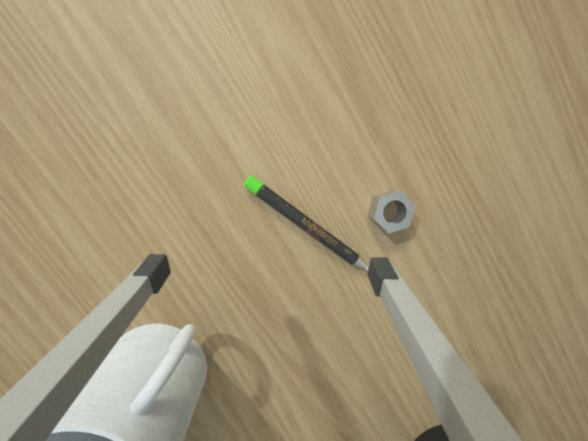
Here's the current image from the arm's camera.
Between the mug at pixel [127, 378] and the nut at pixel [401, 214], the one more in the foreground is the mug.
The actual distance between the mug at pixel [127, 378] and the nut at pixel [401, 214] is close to 23.9 cm.
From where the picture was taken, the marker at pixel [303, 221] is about 21.8 cm away.
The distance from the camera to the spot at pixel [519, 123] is 23.0 cm.
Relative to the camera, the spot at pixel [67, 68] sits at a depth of 20.0 cm.
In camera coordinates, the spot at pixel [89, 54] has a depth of 20.0 cm.
